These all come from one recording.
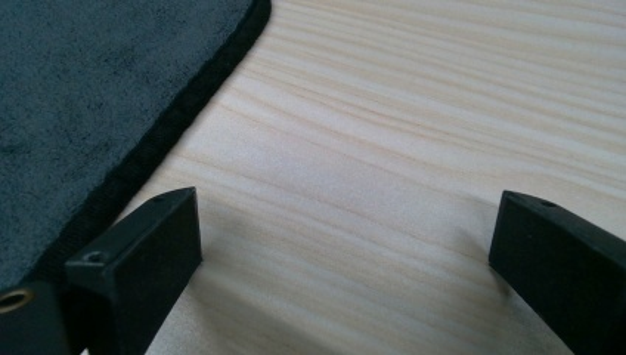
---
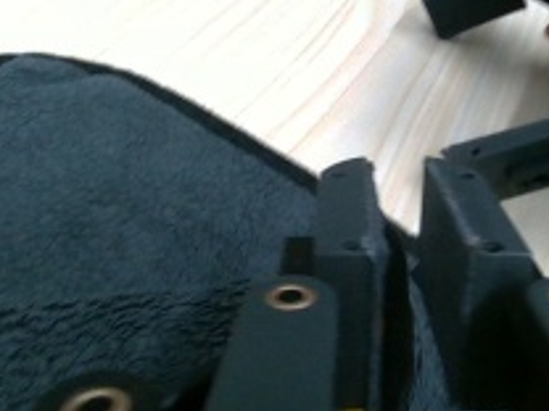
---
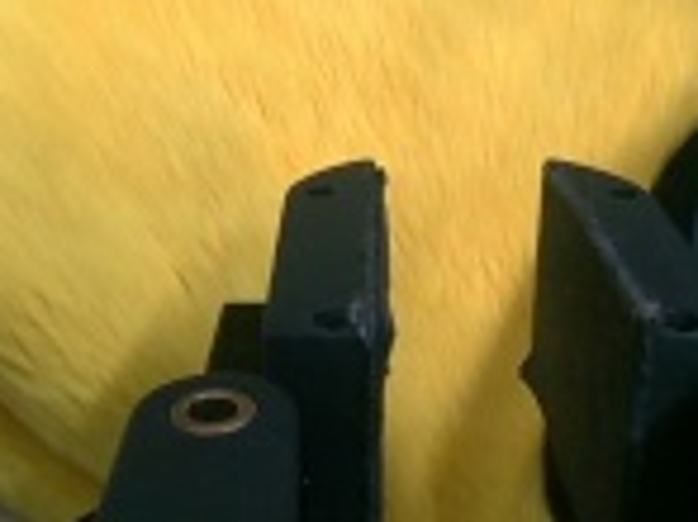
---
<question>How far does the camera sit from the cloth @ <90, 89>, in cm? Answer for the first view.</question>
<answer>12.5 cm.</answer>
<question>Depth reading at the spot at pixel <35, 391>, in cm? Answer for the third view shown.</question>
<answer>12.8 cm.</answer>
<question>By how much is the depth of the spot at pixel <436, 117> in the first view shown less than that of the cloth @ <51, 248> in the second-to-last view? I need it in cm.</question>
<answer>2.2 cm.</answer>
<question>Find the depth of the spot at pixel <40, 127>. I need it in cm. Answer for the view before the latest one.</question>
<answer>16.4 cm.</answer>
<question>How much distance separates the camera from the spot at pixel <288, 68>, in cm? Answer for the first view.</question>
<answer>13.6 cm.</answer>
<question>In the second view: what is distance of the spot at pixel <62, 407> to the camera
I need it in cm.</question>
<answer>6.1 cm.</answer>
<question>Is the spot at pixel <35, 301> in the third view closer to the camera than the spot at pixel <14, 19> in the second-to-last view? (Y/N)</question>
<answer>Y.</answer>
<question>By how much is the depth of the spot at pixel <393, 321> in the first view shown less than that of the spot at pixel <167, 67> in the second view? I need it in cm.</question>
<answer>10.8 cm.</answer>
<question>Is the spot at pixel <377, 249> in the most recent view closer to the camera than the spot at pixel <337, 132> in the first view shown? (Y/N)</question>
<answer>Y.</answer>
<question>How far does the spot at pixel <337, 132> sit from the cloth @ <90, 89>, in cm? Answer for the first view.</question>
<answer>9.8 cm.</answer>
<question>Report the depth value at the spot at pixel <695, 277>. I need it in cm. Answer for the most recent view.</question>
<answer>8.3 cm.</answer>
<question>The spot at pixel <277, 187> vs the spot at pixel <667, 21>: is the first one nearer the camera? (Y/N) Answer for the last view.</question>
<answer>Y.</answer>
